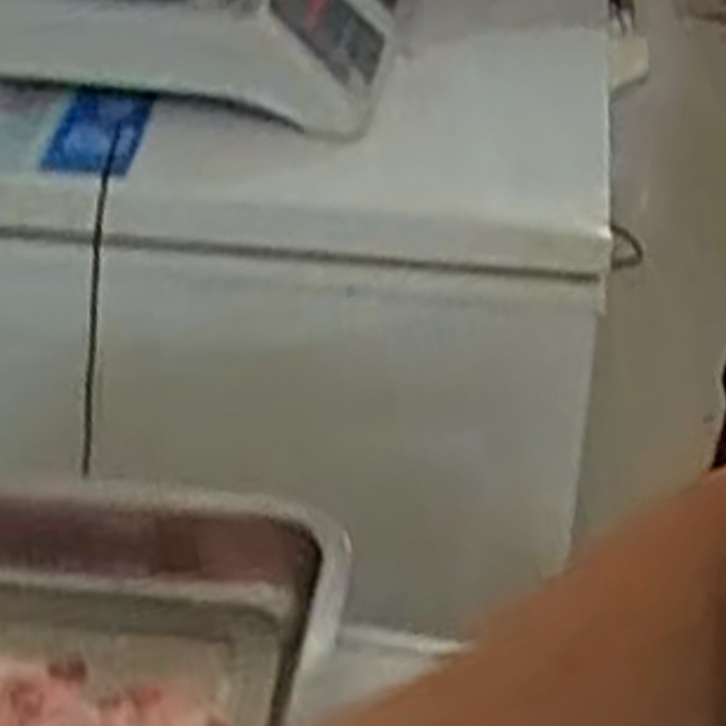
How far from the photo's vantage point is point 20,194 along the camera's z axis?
110.8 cm

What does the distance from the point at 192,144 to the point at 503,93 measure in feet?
0.810

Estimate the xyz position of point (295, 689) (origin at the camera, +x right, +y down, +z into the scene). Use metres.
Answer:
(-0.028, 0.136, 0.678)

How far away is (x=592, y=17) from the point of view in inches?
49.24

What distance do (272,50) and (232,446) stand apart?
10.98 inches

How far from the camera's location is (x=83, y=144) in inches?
43.42

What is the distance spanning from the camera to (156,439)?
1016 mm

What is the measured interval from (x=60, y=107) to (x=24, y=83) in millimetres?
30

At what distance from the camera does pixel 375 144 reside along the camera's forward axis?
112.3 cm

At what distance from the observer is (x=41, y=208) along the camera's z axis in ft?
3.668

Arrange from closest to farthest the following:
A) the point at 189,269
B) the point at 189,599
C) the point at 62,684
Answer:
the point at 62,684, the point at 189,599, the point at 189,269

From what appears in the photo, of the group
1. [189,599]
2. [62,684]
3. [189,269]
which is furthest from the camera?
[189,269]

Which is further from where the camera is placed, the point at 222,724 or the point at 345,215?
the point at 345,215

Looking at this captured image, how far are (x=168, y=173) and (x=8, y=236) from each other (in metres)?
0.135

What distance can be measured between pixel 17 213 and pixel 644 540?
27.10 inches

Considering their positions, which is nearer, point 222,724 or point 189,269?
point 222,724

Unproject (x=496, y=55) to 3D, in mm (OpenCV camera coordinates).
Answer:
(99, -230, 1217)

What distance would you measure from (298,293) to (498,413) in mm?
155

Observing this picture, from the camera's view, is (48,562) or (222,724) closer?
(222,724)

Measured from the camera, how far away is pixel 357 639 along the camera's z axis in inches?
28.88

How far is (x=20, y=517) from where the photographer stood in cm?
76.7

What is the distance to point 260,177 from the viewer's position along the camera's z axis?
3.630ft

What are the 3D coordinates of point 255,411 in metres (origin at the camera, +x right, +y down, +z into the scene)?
(-0.068, 0.031, 1.034)
